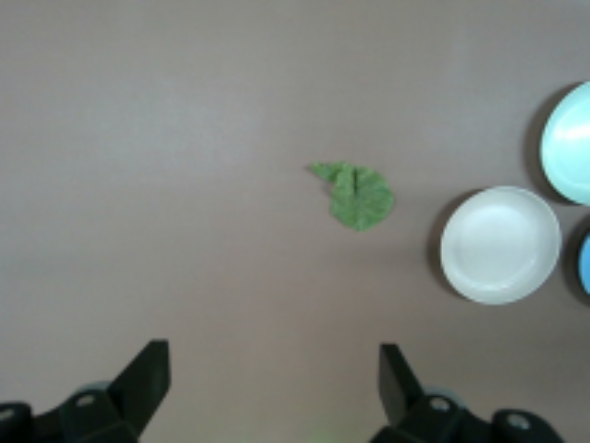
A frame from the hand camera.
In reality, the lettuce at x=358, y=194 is 0.09 meters wide.
